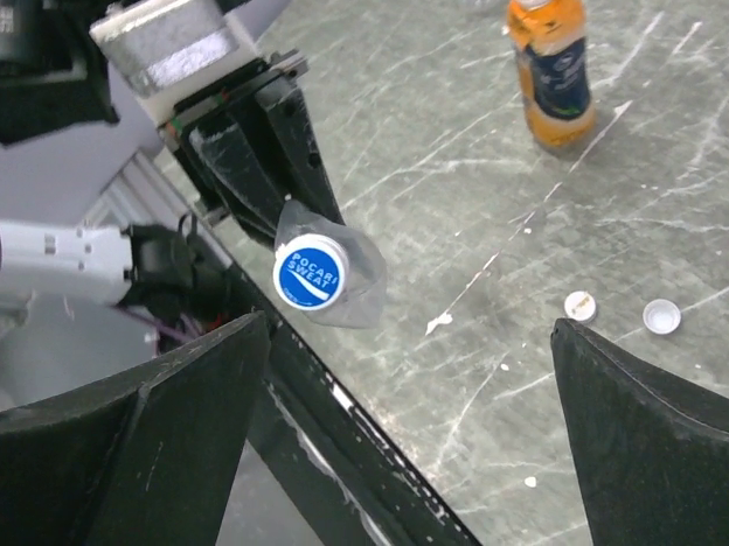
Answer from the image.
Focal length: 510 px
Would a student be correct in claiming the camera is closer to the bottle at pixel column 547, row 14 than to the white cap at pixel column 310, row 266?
No.
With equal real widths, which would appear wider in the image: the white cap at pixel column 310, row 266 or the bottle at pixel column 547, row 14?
The white cap.
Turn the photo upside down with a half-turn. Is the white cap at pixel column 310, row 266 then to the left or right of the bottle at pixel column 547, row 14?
Right.
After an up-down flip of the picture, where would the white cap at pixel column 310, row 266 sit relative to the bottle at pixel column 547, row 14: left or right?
Left.
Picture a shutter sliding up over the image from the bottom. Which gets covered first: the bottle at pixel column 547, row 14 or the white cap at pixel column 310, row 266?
The white cap.
